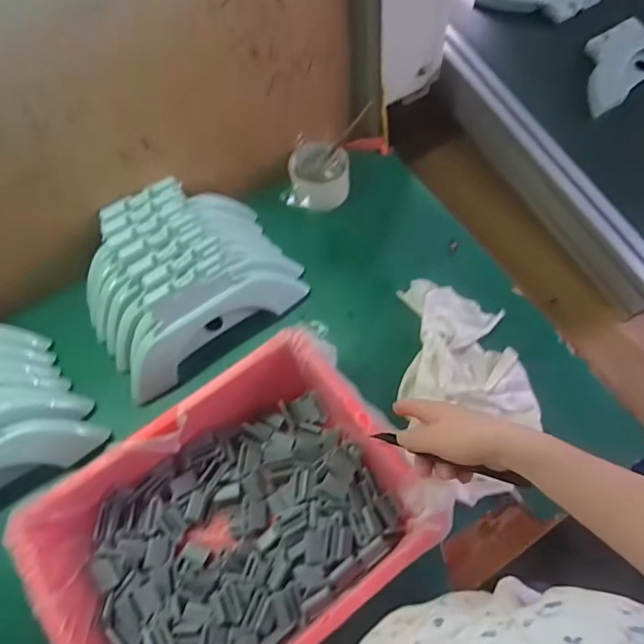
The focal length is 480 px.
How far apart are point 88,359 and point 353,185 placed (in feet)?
1.468

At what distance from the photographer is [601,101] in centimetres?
67.8

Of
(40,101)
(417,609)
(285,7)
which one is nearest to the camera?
(417,609)

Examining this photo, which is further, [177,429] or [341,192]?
[341,192]

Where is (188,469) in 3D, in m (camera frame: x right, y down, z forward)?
(-0.149, 0.168, 0.552)

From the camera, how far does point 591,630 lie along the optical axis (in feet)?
0.810

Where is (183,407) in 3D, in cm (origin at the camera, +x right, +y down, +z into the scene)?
(-14.4, 9.1, 51.8)

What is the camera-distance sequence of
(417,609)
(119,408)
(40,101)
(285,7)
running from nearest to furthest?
(417,609)
(40,101)
(285,7)
(119,408)

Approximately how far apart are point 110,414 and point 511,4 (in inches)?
33.63

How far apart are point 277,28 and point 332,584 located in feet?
1.912

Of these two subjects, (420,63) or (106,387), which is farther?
(420,63)

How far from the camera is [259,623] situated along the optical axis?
1.504ft

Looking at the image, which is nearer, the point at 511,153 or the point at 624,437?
the point at 624,437

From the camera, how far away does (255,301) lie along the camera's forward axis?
0.616m

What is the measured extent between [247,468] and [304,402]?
0.097m

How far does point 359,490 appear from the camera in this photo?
501 millimetres

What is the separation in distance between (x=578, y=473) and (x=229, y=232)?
0.499 m

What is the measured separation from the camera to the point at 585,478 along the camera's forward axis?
0.365 meters

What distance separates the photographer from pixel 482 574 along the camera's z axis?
1.615ft

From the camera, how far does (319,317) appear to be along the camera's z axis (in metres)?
0.752

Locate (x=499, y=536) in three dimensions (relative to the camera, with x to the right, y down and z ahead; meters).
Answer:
(0.193, 0.233, 0.505)

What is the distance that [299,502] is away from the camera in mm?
520

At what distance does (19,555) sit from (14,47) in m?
0.451
